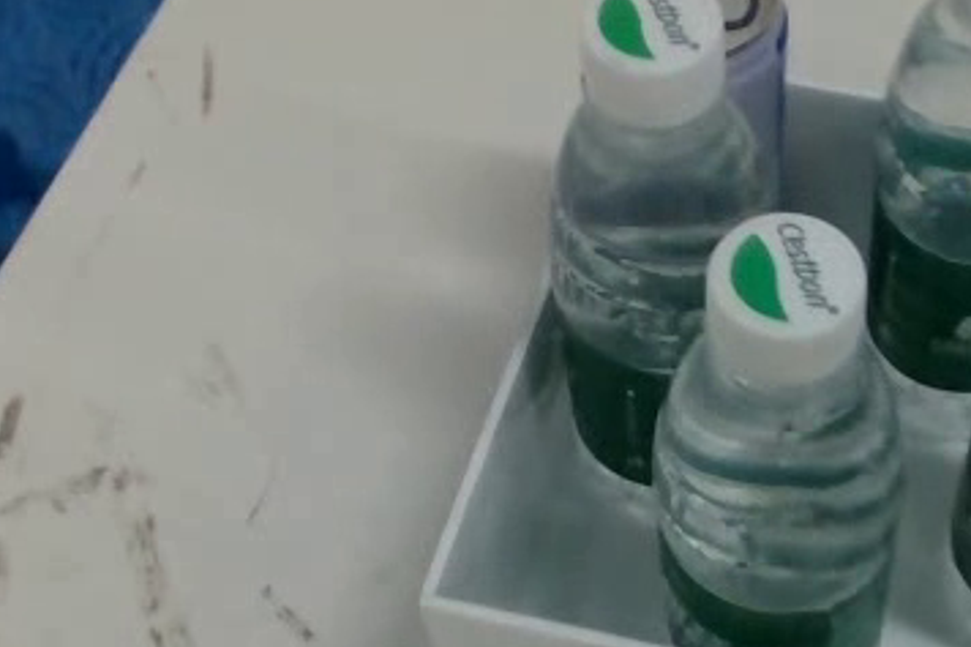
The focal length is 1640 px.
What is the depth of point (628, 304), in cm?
40.4
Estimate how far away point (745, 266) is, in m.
0.33
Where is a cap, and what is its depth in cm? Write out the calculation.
Pixel: (655, 28)
Edges: (582, 49), (724, 49)
Span in the image = 724 - 582 = 142 px
Physical span: about 3.0 cm
Distance = focal length * physical span / span in the image = 1640 * 3.0 / 142 = 34.6 cm
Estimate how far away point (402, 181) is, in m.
0.58
